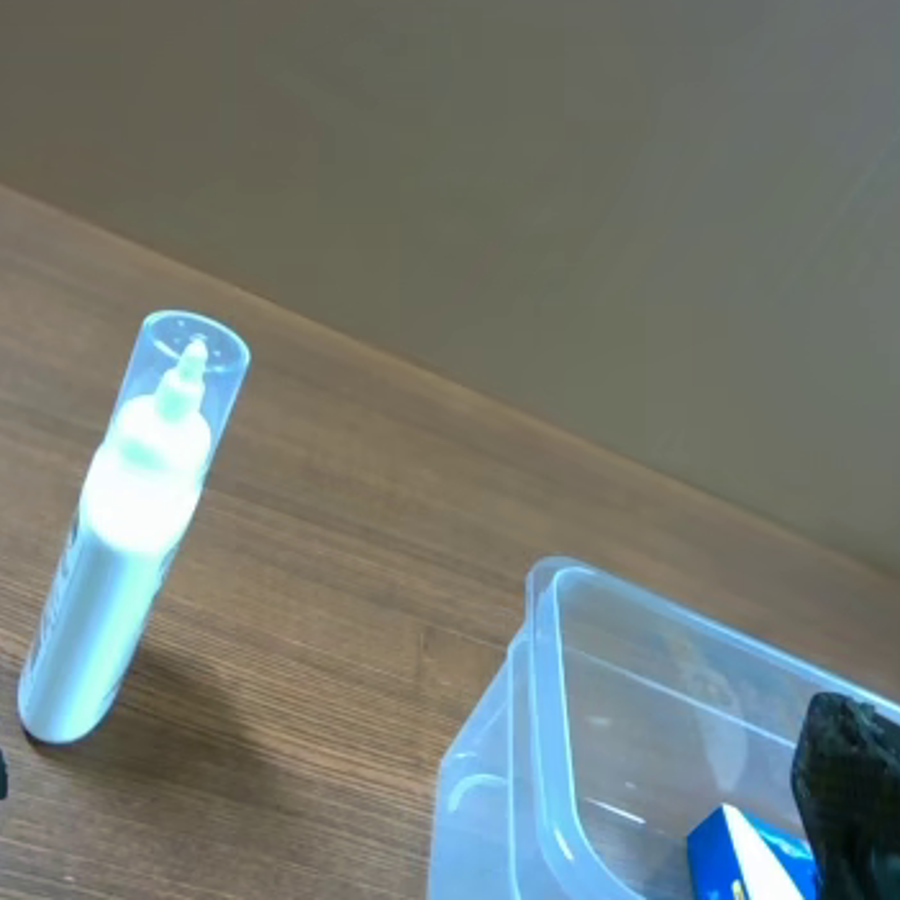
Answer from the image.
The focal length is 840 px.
Would the centre of the photo get closer to the bottle at (185, 373) if the bottle at (185, 373) were nudged slightly rightward?
=> Yes
Would pulling the bottle at (185, 373) to the right bring it closer to the centre of the photo?
=> Yes
